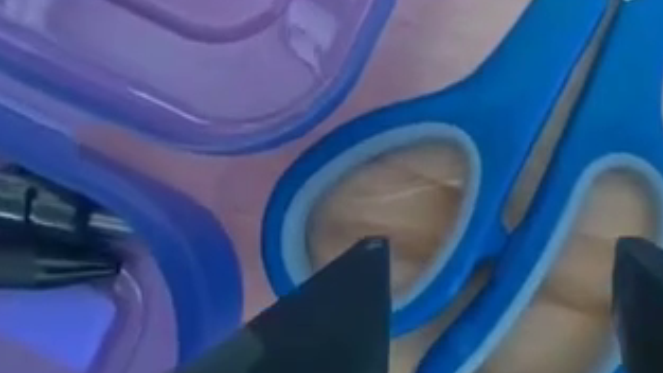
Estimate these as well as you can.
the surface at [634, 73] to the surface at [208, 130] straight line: 82 millimetres.
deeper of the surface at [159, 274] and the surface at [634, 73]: The surface at [159, 274].
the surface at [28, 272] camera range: 140 millimetres.
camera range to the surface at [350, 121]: 130 millimetres.
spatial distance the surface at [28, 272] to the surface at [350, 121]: 67 millimetres.
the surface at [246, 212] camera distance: 137 millimetres.
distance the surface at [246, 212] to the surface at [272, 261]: 12 millimetres.
